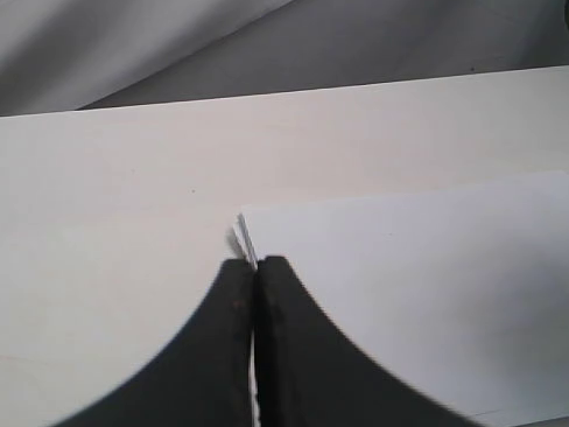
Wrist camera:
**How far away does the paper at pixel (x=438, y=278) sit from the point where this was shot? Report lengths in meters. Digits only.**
0.431

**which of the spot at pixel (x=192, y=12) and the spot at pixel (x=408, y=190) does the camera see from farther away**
spot at pixel (x=192, y=12)

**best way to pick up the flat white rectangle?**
lift gently by an edge

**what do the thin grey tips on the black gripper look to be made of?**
metal, by the look

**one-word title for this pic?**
Tabletop

